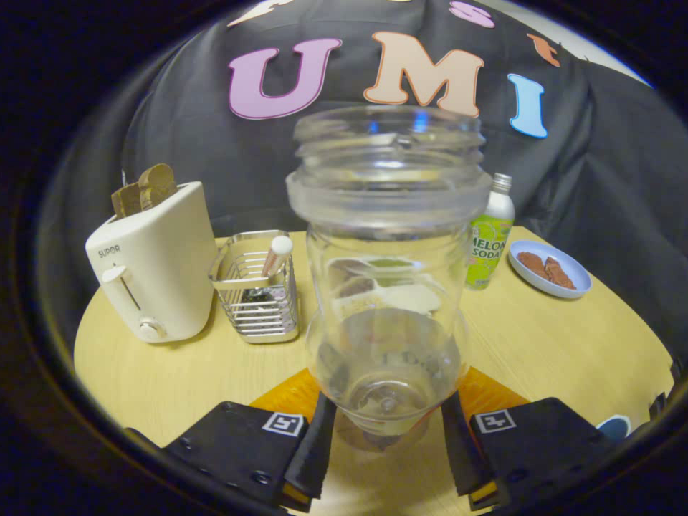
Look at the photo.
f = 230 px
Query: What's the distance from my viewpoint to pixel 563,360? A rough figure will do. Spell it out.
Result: one hundred sixty-one millimetres
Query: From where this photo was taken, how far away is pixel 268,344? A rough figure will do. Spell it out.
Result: two hundred thirty-four millimetres
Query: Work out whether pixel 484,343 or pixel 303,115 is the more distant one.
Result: pixel 303,115
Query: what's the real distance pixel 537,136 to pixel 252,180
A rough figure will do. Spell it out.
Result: eight hundred ninety-nine millimetres
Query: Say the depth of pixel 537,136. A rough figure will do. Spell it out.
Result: four hundred eighty-one millimetres
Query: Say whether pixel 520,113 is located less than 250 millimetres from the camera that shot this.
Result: no
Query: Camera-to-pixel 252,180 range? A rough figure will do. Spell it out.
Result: five hundred thirty-four millimetres
